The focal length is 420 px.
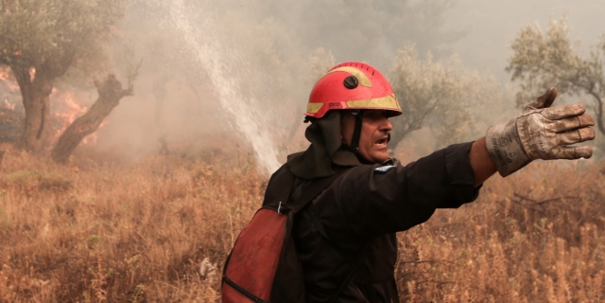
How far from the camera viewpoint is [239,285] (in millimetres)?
2025

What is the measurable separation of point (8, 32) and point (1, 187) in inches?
259

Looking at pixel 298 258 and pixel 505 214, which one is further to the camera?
pixel 505 214

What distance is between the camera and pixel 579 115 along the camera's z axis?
54.9 inches

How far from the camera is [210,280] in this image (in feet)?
15.0

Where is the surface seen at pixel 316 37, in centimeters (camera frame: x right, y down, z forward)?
(167, -1391, 5131)

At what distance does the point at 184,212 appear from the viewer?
6.62m

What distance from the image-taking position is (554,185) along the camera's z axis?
7.83 m

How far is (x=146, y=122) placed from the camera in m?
24.5

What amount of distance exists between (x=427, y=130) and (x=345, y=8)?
2094cm

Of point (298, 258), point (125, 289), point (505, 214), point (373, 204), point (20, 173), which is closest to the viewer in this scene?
point (373, 204)

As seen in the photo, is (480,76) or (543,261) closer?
(543,261)

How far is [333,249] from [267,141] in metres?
15.9

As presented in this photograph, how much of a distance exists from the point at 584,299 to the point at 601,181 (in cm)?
524

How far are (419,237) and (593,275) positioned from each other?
195cm

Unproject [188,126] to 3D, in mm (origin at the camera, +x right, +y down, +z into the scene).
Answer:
(-6897, -1517, 25438)

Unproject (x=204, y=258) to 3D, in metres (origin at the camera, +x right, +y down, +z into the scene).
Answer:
(-1.16, 1.27, 4.98)

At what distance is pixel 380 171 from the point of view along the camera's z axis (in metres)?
1.68

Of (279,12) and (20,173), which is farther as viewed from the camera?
(279,12)

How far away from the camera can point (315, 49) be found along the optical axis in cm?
4681

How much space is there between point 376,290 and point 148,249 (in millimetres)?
4012

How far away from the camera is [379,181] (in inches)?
64.4

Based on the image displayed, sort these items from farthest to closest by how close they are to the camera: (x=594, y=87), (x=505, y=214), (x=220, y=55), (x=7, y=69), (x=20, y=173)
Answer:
(x=220, y=55), (x=7, y=69), (x=594, y=87), (x=20, y=173), (x=505, y=214)
